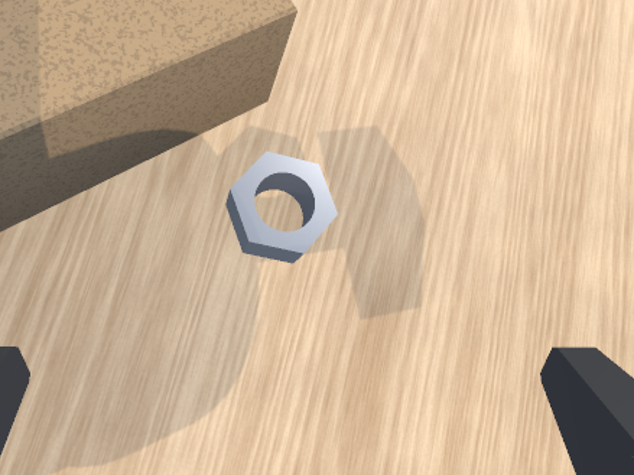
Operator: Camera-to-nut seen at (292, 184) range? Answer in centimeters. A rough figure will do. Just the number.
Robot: 14
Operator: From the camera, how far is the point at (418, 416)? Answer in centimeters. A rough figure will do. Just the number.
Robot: 14
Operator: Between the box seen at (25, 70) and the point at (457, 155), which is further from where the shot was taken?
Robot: point at (457, 155)
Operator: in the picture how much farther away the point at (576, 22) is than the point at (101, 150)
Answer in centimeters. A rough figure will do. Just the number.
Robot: 8
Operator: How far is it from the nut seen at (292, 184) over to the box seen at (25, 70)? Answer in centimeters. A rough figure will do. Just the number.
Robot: 7
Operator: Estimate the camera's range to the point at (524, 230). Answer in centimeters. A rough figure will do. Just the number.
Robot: 17
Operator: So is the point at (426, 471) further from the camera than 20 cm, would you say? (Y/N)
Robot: N
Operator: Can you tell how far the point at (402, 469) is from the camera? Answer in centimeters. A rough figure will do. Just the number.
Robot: 14
